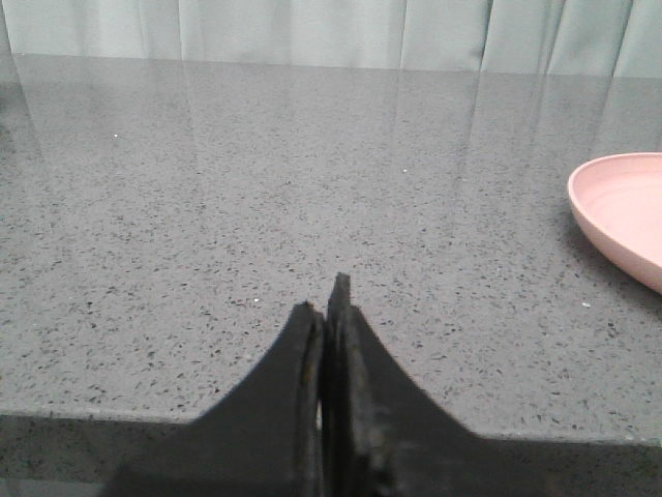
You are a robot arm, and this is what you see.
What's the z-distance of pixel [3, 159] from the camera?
38.8 centimeters

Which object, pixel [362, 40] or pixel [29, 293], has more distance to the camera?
Pixel [362, 40]

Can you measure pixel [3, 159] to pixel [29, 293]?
20.0 centimeters

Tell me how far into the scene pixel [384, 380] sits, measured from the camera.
8.2 centimeters

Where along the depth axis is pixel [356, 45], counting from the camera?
72.8 centimeters

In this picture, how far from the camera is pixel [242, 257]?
27.2 centimeters

